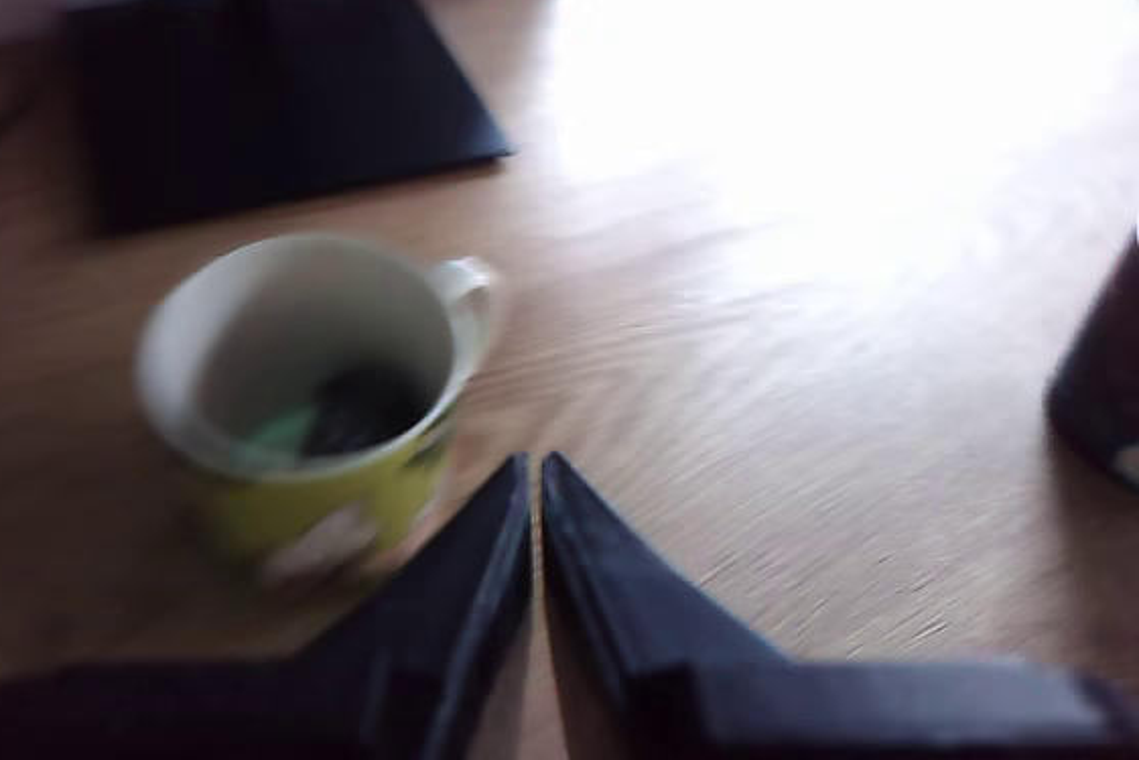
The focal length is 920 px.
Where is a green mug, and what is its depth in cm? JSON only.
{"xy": [283, 311], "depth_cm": 27.6}
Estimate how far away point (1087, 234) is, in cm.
40.3
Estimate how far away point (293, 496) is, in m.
0.210
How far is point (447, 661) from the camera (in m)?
0.079
